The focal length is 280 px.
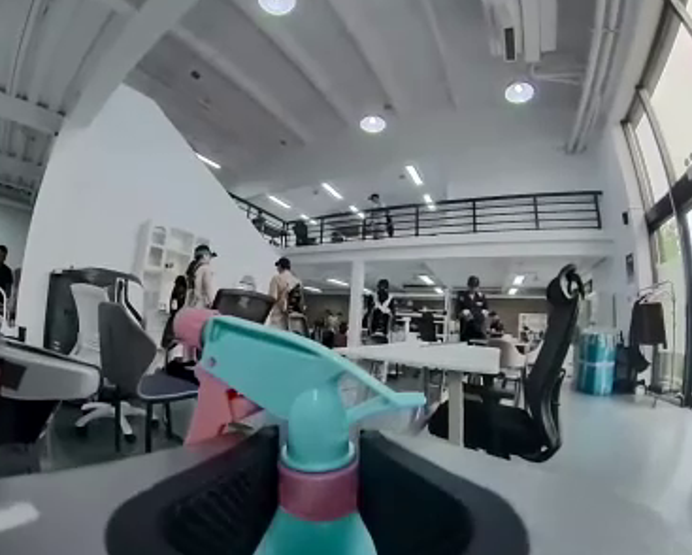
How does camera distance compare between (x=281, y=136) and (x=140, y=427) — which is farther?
(x=281, y=136)

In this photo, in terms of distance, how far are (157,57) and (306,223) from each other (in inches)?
207.30

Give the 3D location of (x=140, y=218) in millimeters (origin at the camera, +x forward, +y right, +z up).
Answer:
(2884, -2429, 744)

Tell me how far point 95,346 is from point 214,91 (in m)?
6.36

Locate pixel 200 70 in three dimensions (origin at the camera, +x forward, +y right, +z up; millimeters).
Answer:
(4793, -2909, 4356)

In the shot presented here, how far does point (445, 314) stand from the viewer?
5.45 metres

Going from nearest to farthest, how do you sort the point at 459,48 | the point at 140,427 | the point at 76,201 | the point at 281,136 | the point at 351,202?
the point at 140,427 < the point at 76,201 < the point at 459,48 < the point at 281,136 < the point at 351,202

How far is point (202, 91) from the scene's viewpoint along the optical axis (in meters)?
5.33

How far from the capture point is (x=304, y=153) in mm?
7499

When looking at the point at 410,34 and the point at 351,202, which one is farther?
the point at 351,202

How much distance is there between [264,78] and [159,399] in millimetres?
6611

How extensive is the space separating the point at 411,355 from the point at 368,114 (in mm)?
6825

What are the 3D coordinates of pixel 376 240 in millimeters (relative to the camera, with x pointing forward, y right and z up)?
(6228, 663, 808)

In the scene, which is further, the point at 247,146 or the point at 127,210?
the point at 247,146

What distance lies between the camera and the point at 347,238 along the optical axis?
721.8cm

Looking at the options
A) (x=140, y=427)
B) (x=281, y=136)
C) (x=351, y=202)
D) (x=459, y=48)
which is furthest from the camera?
(x=351, y=202)

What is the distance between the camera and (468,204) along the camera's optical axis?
18.326ft

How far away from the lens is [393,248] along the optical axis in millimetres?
6097

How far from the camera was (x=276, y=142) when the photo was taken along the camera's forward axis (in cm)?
722.3

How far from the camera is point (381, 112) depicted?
6.13 m

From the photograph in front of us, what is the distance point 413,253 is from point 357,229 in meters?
1.97

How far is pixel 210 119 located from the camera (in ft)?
20.38

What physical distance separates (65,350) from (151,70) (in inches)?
240.65
